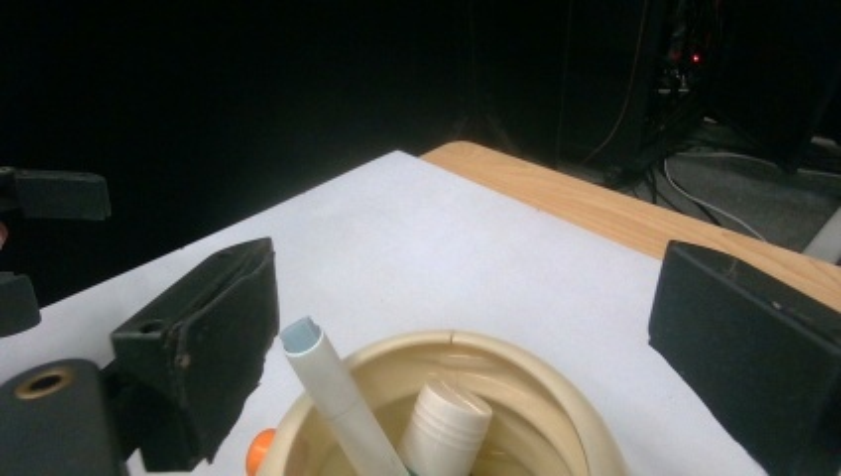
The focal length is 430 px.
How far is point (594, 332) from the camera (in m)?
0.260
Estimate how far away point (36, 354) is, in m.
0.298
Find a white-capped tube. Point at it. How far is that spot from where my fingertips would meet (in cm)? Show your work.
Where the fingertips would meet: pixel (454, 262), depth ≈ 11.2 cm
White-capped tube: pixel (320, 367), depth ≈ 11.8 cm
Ahead = object depth - fingertip depth = 11.8 - 11.2 = 0.6 cm
Right of the fingertips ≈ -3.6 cm
Down from the fingertips ≈ 2.9 cm
Total distance = sqrt(ahead^2 + right^2 + down^2) = sqrt(0.6^2 + (-3.6)^2 + 2.9^2) = 4.7 cm
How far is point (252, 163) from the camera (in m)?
0.766
